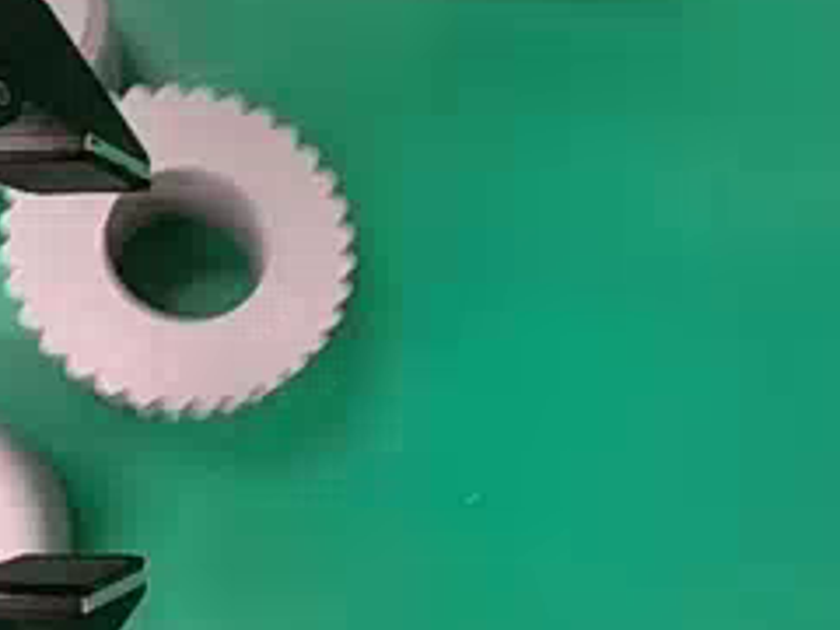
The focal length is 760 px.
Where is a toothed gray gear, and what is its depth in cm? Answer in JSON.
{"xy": [169, 365], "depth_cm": 23.2}
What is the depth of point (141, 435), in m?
0.275
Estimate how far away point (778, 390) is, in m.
0.379
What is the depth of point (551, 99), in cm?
35.2
